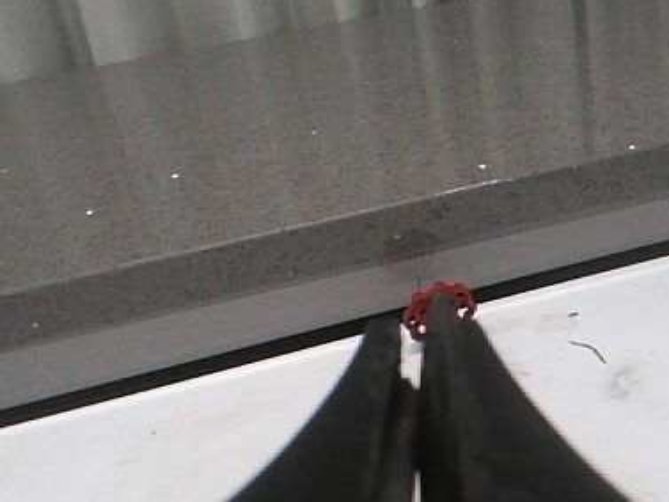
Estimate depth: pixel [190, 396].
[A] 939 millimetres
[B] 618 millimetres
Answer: B
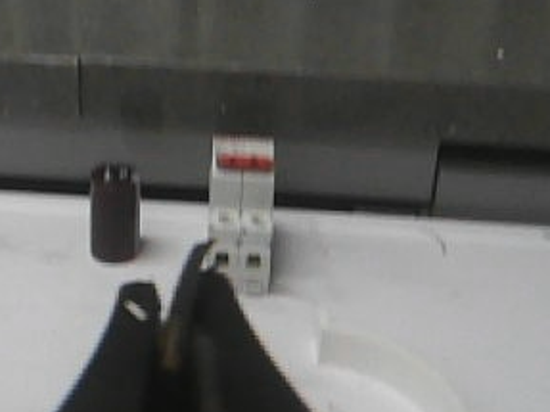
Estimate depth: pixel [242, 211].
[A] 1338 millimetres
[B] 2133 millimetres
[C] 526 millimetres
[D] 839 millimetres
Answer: C
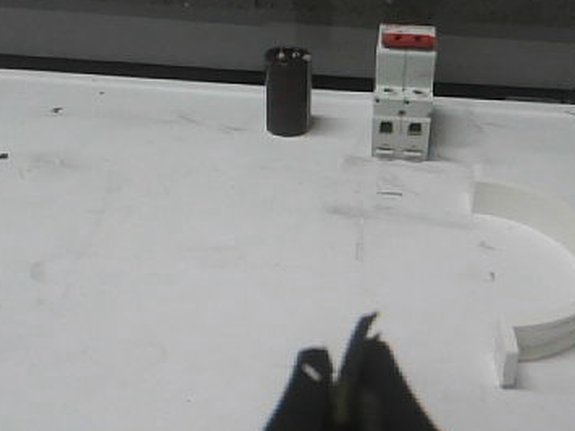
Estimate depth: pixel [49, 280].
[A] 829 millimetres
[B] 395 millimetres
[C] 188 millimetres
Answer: B
